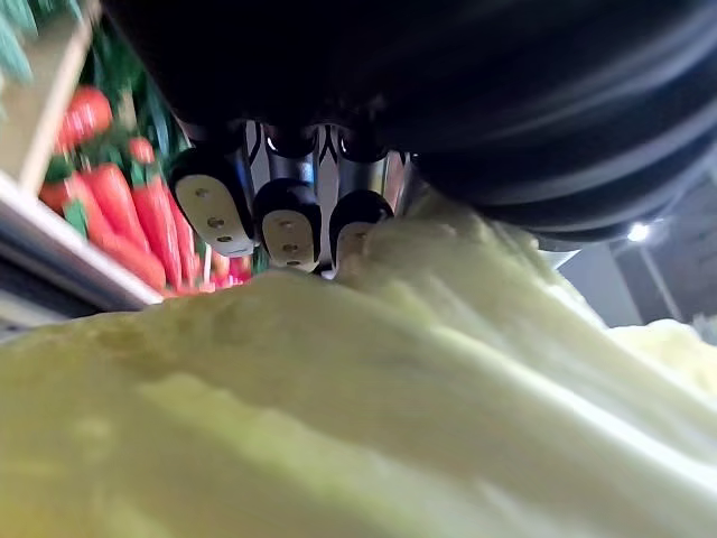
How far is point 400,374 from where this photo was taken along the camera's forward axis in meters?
0.06

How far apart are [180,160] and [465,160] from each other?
0.09 metres

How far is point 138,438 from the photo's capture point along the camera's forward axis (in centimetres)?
5.4

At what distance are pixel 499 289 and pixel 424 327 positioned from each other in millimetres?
19

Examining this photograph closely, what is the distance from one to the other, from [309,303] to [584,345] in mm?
55

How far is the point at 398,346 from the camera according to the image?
0.06 m

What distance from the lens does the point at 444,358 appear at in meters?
0.06

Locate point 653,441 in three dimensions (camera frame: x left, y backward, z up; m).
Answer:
(-0.049, -0.058, -0.028)

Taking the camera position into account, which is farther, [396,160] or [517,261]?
[396,160]

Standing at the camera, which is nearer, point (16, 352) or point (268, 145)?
point (16, 352)

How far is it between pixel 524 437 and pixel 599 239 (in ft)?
0.14

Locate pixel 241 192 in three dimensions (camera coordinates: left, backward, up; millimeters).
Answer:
(43, -117, 30)

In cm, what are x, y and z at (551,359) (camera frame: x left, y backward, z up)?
(-3.6, -6.6, -1.5)

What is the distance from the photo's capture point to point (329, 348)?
6.3cm

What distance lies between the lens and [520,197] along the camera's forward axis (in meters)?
0.07

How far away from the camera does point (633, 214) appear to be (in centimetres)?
6.0

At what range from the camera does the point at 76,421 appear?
5.5cm

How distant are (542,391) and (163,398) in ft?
0.21

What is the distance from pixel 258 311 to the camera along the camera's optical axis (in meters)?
0.07

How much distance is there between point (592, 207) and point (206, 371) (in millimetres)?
75
